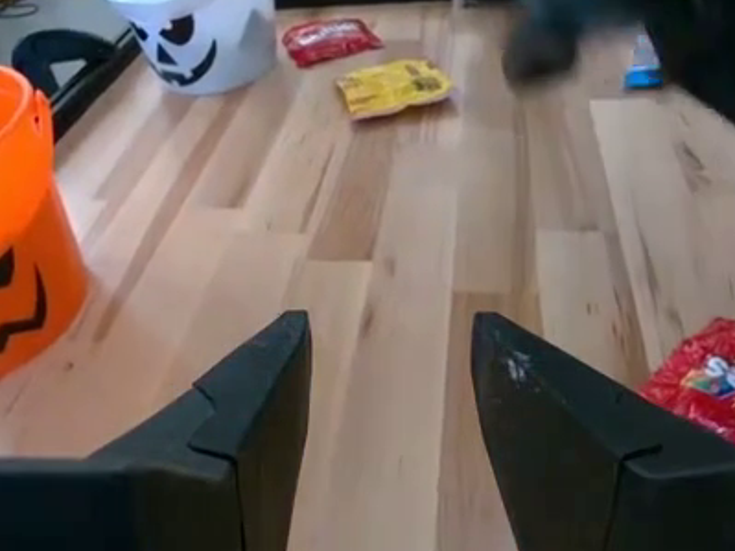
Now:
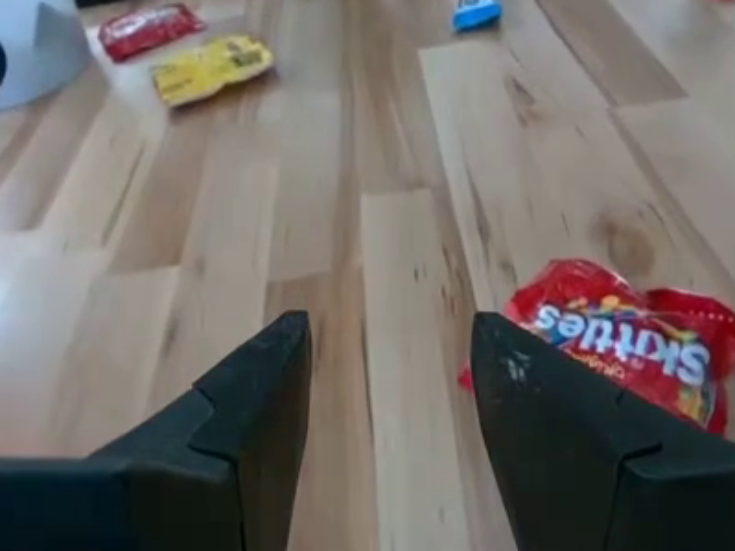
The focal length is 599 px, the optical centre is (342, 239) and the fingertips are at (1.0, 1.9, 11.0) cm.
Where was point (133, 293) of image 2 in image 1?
[331, 280]
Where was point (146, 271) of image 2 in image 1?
[342, 262]
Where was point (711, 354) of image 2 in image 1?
out of view
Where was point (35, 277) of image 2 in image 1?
[244, 250]
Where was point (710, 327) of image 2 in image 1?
out of view
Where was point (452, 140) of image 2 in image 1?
[623, 193]
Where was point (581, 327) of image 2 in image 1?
out of view
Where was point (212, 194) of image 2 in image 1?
[399, 204]
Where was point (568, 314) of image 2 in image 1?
out of view
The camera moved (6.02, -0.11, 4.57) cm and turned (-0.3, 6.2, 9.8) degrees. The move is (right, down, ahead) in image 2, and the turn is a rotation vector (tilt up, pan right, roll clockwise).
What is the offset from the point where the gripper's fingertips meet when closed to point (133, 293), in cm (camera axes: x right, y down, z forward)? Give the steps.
Match in image 1: (331, 280)
Lens distortion: small
Corrected for the turn = (331, 280) rotated by (0.3, -6.2, -9.8) degrees = (273, 284)
Shift in x = 273 - 133 = 140 px
Pixels from centre = 273 - 342 = -69 px
Depth = (focal length × move right - pixels from centre × move ahead) / shift = (599 × 6.02 - (-69) × 4.57) / 140 = (3605.98 - (-315.33)) / 140 = 3921.31 / 140 = 28.0 cm
Right of the camera = (x - centre x) × depth / focal length = (133 - 342) × 28.0 / 599 = -9.8 cm
Down from the camera = (y - centre y) × depth / focal length = (293 - 239) × 28.0 / 599 = 2.5 cm
Offset = (right, down, depth) - fingertips = (-9.8, 2.5, 28.0) - (1.0, 1.9, 11.0) = (-10.8, 0.6, 17.0) cm
Between the fingers? no
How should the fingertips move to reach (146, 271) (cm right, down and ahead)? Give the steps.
Match in image 1: (342, 262)
Lens distortion: small
Corrected for the turn = (342, 262) rotated by (0.3, -6.2, -9.8) degrees = (281, 264)
Shift in x = 281 - 146 = 135 px
Pixels from centre = 281 - 342 = -61 px
Depth = (focal length × move right - pixels from centre × move ahead) / shift = (599 × 6.02 - (-61) × 4.57) / 135 = (3605.98 - (-278.77)) / 135 = 3884.75 / 135 = 28.8 cm
Right of the camera = (x - centre x) × depth / focal length = (146 - 342) × 28.8 / 599 = -9.4 cm
Down from the camera = (y - centre y) × depth / focal length = (271 - 239) × 28.8 / 599 = 1.5 cm
Offset = (right, down, depth) - fingertips = (-9.4, 1.5, 28.8) - (1.0, 1.9, 11.0) = (-10.4, -0.4, 17.8) cm
Between the fingers? no
